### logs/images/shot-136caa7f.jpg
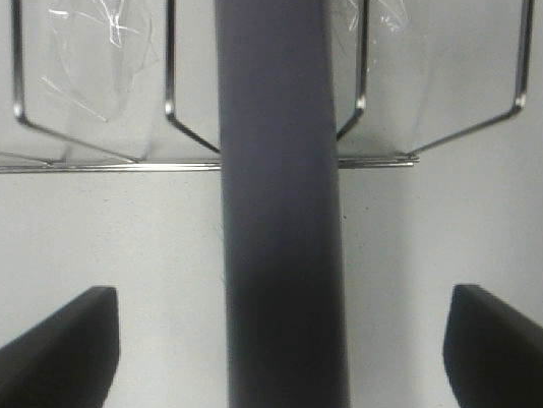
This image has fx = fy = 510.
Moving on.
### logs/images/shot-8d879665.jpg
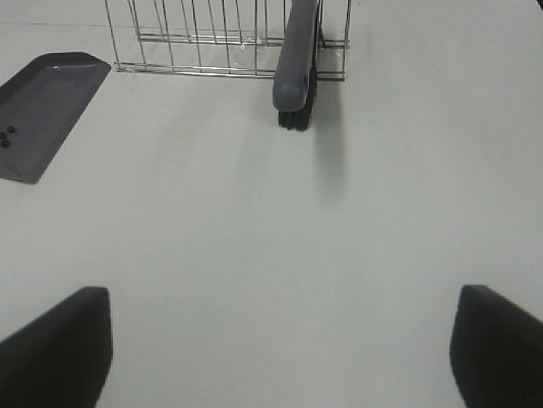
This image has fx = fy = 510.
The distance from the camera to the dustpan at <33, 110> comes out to sixty centimetres.
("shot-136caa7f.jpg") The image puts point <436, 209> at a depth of twenty-two centimetres.
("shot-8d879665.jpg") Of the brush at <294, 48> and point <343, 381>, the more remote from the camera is the brush at <294, 48>.
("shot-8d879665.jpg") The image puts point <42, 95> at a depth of sixty-two centimetres.
